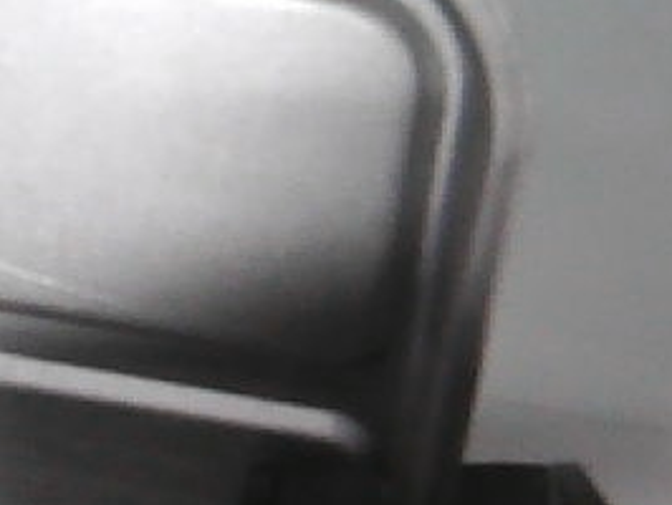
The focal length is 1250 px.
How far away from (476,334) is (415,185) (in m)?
0.015

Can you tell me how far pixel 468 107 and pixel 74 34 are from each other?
0.038m

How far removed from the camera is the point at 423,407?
0.117 metres

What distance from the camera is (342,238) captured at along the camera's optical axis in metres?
0.119

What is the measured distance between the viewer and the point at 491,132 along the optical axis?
11.1 centimetres

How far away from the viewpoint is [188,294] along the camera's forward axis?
0.406 ft

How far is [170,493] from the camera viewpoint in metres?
0.124

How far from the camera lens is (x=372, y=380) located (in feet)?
0.393

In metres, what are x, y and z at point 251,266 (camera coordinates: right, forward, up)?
(-0.008, 0.122, -0.001)

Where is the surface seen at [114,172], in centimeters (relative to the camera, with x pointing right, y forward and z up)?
(-2.1, 12.2, 0.8)

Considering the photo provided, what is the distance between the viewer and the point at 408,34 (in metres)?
0.114

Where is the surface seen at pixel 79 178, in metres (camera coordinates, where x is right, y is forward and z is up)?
(-0.025, 0.122, 0.007)

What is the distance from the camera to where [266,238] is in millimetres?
120

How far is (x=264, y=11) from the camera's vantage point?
11.4 centimetres

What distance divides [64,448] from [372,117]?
45mm

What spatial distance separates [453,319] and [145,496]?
0.036 m
